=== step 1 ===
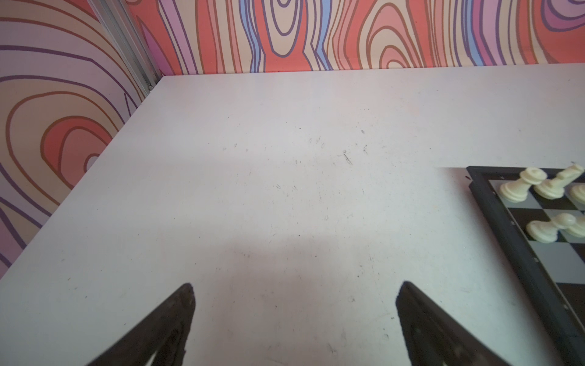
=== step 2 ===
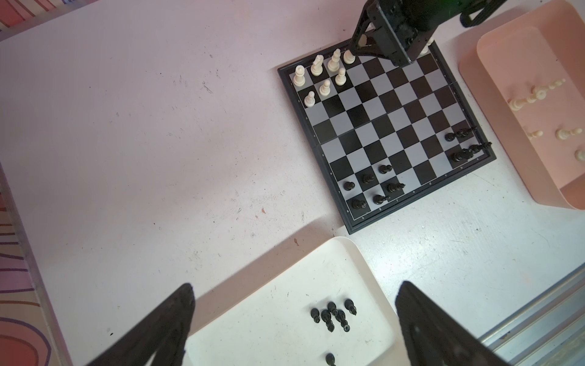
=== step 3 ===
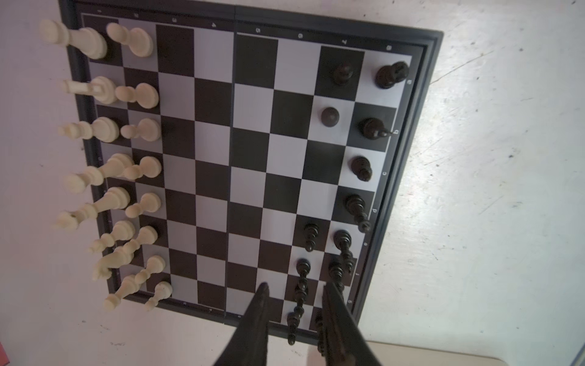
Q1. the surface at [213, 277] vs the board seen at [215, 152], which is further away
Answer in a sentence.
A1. Given the surface at [213, 277] and the board seen at [215, 152], the farther one from the lens is the surface at [213, 277].

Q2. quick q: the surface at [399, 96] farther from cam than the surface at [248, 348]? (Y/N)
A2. Y.

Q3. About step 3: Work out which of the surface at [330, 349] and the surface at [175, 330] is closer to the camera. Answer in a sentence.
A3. Of the surface at [330, 349] and the surface at [175, 330], the shallower in depth is the surface at [330, 349].

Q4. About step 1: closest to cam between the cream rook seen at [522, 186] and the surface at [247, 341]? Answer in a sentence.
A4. Between the surface at [247, 341] and the cream rook seen at [522, 186], the nearer to the camera turns out to be the surface at [247, 341].

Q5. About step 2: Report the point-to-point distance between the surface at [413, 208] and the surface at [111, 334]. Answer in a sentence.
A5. Going straight from the surface at [413, 208] to the surface at [111, 334] covers 45.7 centimeters.

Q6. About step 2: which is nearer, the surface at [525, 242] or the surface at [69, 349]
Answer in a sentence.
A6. Of the surface at [525, 242] and the surface at [69, 349], the camera is closer to the surface at [69, 349].

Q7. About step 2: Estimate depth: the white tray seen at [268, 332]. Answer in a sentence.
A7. Relative to the camera, the white tray seen at [268, 332] sits at a depth of 27.9 centimeters.

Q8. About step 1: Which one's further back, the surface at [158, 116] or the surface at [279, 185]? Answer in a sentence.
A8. Of the surface at [158, 116] and the surface at [279, 185], the camera is farther from the surface at [158, 116].

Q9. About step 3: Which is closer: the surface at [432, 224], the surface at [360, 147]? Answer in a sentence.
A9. Out of the surface at [432, 224] and the surface at [360, 147], closest to the camera is the surface at [360, 147].

